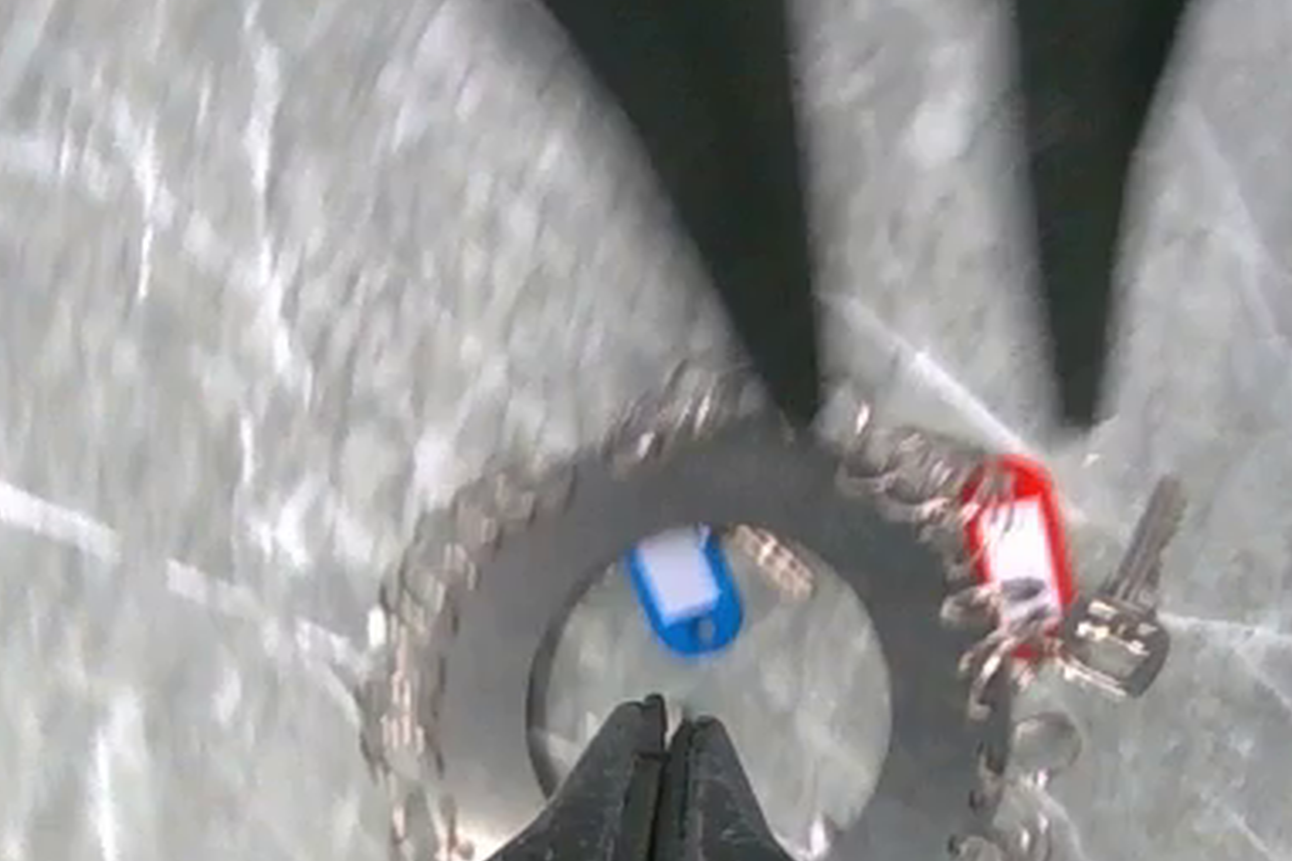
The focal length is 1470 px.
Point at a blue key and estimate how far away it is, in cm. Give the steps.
Position in the image: (683, 581)
Opposite edges: (666, 534), (710, 652)
Apparent size = √((710 - 666)² + (652 - 534)²) = 126 px
Real size ≈ 3.1 cm
Distance = focal length × real size / apparent size = 1470 × 3.1 / 126 = 36.2 cm
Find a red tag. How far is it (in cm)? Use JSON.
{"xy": [1012, 496], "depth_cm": 34.7}
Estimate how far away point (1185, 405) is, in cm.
34.7
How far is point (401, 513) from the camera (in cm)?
37.4
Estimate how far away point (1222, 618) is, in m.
0.336
